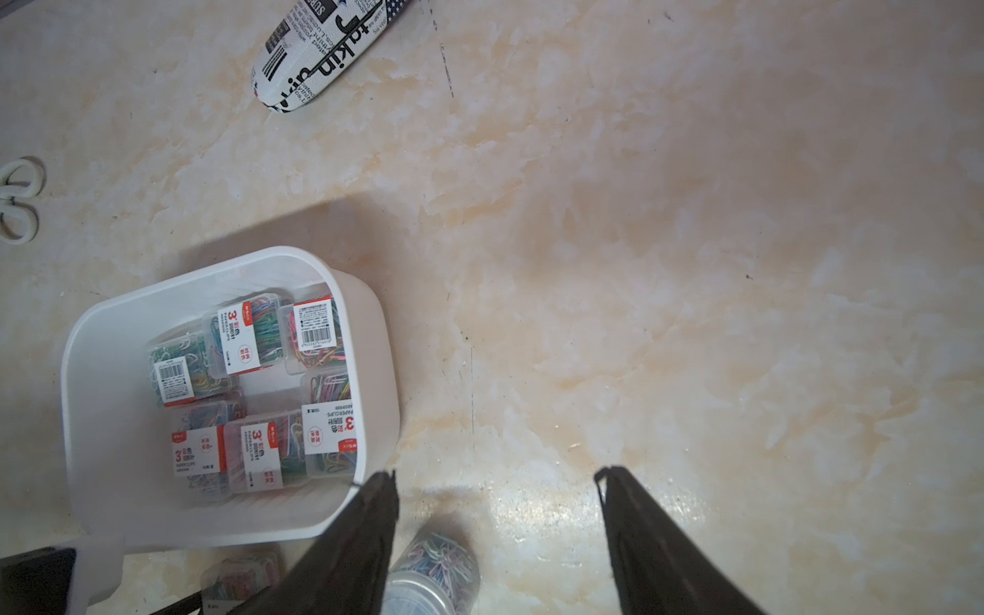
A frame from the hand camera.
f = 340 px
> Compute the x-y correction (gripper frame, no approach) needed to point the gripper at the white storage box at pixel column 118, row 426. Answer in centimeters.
Left: 31.1 cm and down: 12.2 cm
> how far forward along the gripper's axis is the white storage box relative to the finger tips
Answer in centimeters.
14.5 cm
